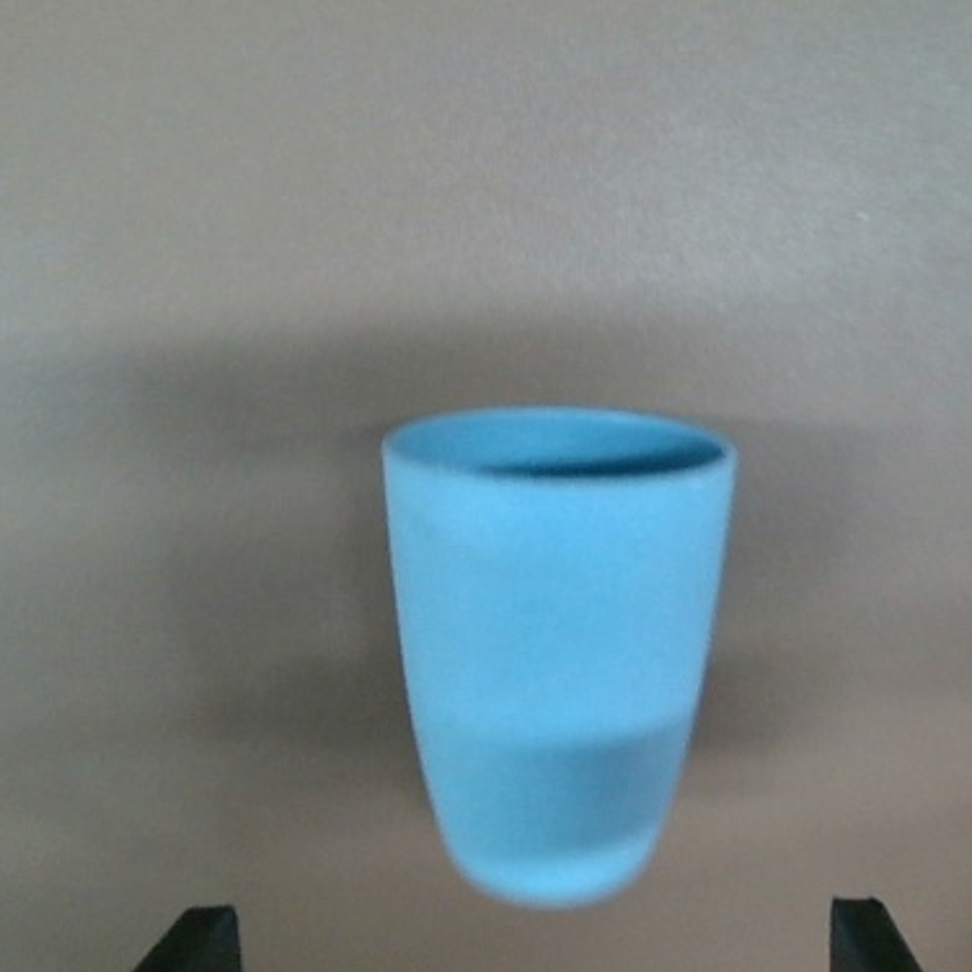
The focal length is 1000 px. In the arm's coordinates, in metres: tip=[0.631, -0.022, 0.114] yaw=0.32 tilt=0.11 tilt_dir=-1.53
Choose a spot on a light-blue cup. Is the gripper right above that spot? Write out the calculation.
Light-blue cup: pixel (551, 657)
Spot straight below the gripper: (560, 767)
Offset right in the image ≈ -0.001 m
Offset up in the image ≈ 0.026 m
Image right, in the arm's axes = (cos(yaw), sin(yaw)) = (cos(0.32), sin(0.32)) = (0.949, 0.315)
Image up, in the arm's axes = (-sin(yaw), cos(yaw)) = (-0.315, 0.949)
Move = offset right × image right + offset up × image up = -0.001 × (0.949, 0.315) + 0.026 × (-0.315, 0.949) = (-0.009, 0.024) m
Goal = tip + move = (0.631, -0.022) + (-0.009, 0.024) = (0.622, 0.002) m
Distance to move = √((-0.009)² + 0.024²) = 0.026 m
Lined up (within 0.02 m)? 0.026 ≥ 0.02, so no
